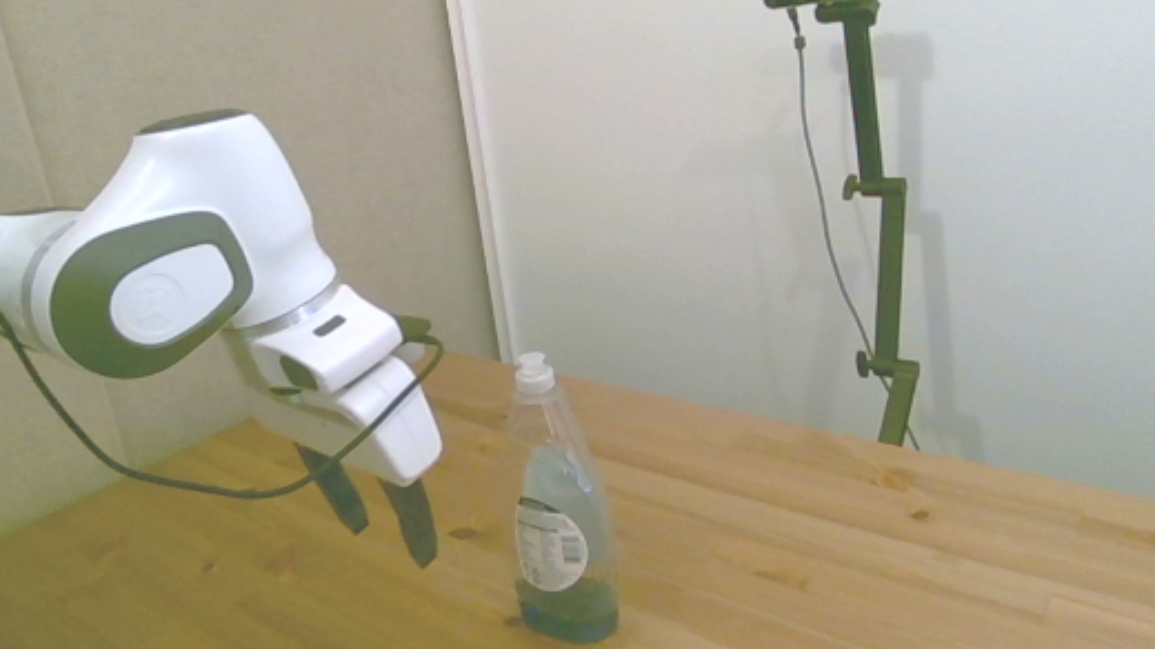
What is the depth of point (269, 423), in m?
0.68
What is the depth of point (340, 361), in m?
0.54
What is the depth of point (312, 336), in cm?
55.7
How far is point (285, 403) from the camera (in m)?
0.64
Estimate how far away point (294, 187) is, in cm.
56.5
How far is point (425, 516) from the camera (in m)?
0.63
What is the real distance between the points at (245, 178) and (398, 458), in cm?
19.7
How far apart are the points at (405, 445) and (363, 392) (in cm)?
4.4
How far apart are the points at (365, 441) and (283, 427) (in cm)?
12.4
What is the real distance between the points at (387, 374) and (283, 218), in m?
0.12
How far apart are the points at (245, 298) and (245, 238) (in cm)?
3.7
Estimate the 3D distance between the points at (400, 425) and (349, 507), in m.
0.18
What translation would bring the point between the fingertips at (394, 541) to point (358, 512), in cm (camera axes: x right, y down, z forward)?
-3.2, -1.5, 2.4
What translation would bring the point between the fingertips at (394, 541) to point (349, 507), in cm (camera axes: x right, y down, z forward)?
-3.8, -2.0, 1.8
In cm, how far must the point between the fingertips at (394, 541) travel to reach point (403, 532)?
5.9
